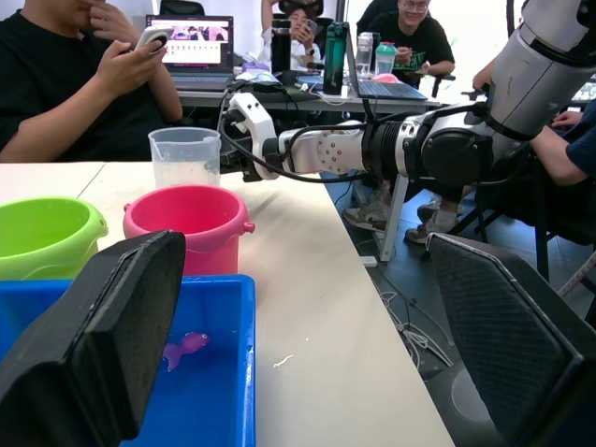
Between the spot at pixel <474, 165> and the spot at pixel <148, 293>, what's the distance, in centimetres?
Straight line: 33.8 centimetres.
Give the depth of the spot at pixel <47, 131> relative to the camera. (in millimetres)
I'd say 791 millimetres.
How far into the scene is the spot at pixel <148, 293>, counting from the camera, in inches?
Around 2.8 inches.
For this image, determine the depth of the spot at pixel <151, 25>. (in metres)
1.169 metres.
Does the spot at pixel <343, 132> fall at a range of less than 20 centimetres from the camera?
Nope
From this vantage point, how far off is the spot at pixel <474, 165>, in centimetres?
The depth is 34.1 centimetres.
